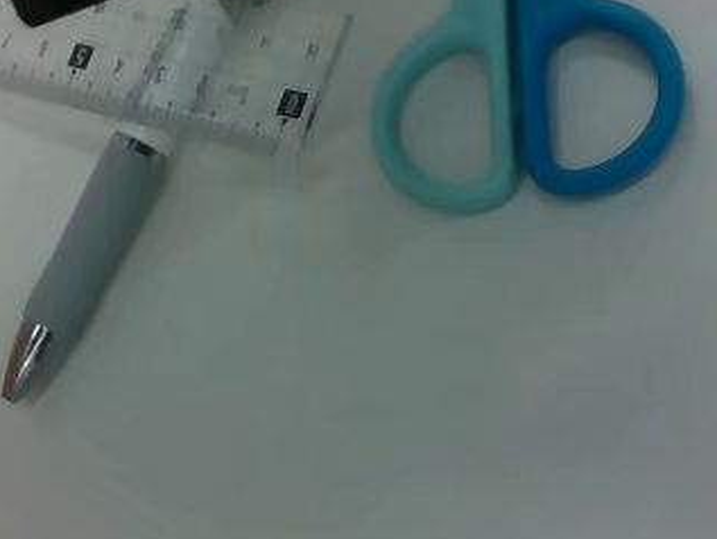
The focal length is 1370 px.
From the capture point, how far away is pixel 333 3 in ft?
0.886

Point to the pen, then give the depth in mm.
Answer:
(89, 254), 262 mm

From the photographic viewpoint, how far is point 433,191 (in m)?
0.249

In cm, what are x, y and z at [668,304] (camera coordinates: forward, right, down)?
(23.8, 5.1, 0.6)

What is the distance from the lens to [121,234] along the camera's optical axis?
10.43 inches

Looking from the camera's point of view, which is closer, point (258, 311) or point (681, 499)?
point (681, 499)

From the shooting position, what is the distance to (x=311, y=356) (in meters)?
0.254

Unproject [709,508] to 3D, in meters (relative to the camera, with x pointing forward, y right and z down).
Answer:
(0.228, 0.055, 0.038)

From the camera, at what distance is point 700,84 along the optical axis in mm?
245

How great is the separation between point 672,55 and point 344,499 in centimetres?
9.5

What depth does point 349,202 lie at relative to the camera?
25.9 cm

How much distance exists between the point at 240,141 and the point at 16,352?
0.060m

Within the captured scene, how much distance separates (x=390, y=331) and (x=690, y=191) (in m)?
0.056

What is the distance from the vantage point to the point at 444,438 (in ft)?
0.797

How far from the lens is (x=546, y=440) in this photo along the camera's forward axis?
23.8cm

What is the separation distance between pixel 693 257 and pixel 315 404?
0.070m

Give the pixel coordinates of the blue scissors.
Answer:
(530, 39)

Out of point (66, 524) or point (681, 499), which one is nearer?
point (681, 499)
